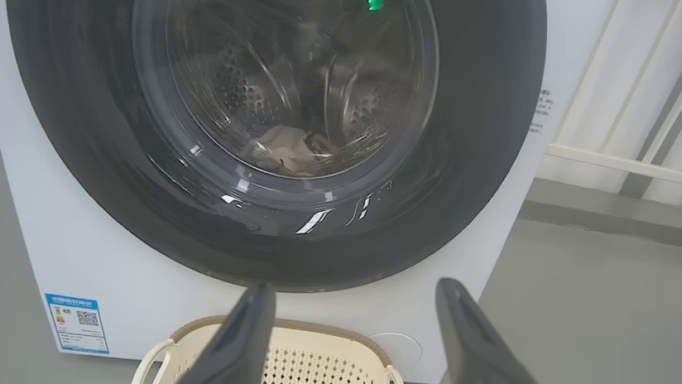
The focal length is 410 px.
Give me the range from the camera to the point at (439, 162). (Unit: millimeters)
About 400 mm.
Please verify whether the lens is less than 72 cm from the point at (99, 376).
Yes
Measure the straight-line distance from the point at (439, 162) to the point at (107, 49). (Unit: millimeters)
My estimate is 324 mm.
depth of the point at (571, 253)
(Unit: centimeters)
Close to 112.2 cm.
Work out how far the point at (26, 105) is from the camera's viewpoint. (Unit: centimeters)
The depth is 39.9 cm.
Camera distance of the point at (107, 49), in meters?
That's 0.374 m.
